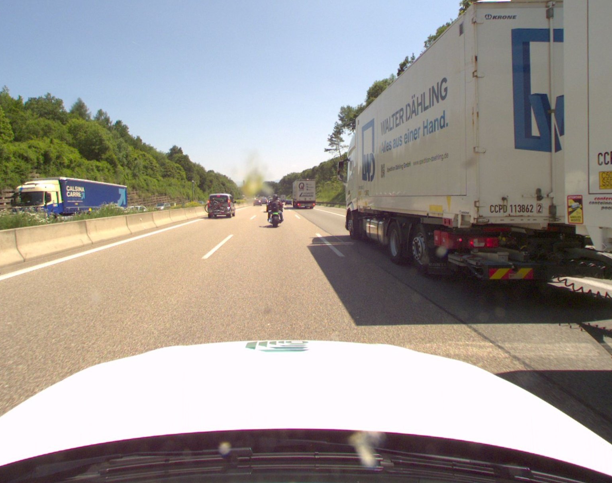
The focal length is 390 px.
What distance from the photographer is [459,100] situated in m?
5.42

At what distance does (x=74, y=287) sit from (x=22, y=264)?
3.51m

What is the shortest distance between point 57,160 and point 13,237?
49758 millimetres

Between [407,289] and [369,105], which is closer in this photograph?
[407,289]

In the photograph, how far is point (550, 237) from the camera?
6327 millimetres

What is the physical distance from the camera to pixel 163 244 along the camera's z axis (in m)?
12.3

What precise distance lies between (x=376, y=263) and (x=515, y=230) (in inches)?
152

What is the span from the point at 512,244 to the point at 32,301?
22.1ft

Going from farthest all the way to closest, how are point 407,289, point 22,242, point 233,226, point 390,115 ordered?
point 233,226 → point 22,242 → point 390,115 → point 407,289

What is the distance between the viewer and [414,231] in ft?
25.4

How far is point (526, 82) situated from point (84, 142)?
78503mm

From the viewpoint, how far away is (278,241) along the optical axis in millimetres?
13033

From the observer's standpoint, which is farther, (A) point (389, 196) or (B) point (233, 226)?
(B) point (233, 226)

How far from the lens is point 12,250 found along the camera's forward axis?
28.6 ft

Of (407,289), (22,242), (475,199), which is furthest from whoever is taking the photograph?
(22,242)

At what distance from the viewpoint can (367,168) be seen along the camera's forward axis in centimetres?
1080

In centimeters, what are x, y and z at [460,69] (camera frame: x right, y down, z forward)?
(210, -235, 526)

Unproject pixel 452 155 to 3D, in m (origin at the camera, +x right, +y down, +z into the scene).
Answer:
(2.12, -1.26, 5.74)

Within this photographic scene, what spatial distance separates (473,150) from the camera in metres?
5.17

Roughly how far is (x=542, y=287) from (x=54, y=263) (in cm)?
953

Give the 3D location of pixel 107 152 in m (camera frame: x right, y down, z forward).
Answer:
(-37.44, -16.47, 68.37)

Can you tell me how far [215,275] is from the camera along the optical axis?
7.48 m

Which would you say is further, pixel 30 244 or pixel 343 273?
pixel 30 244
